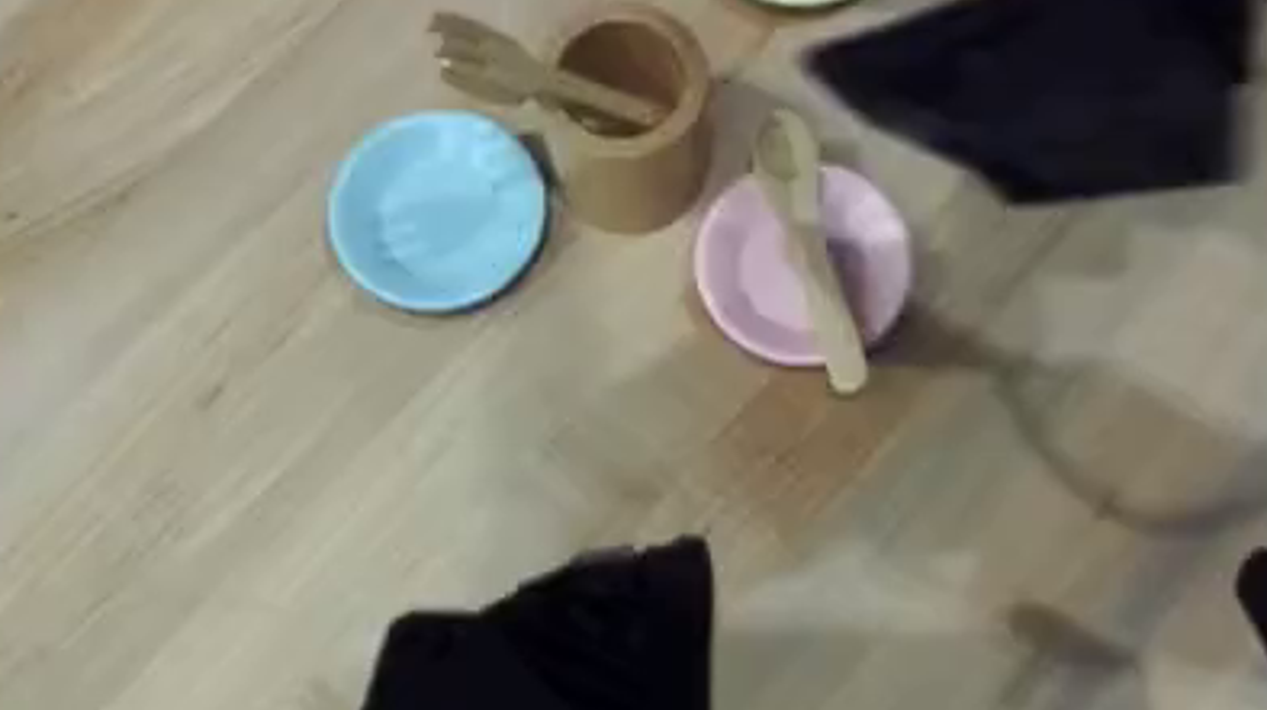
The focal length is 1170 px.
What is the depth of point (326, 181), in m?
0.445
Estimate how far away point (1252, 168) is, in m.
0.447
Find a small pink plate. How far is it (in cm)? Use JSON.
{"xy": [747, 284], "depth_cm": 43.1}
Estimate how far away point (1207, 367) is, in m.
0.429
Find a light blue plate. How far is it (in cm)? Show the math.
Position in the image: (442, 181)
Opposite edges: (329, 212), (545, 212)
Size in pixels = 545 - 329 = 216 px
True size ≈ 7.9 cm
Distance = focal length * true size / size in pixels = 1170 * 7.9 / 216 = 42.8 cm
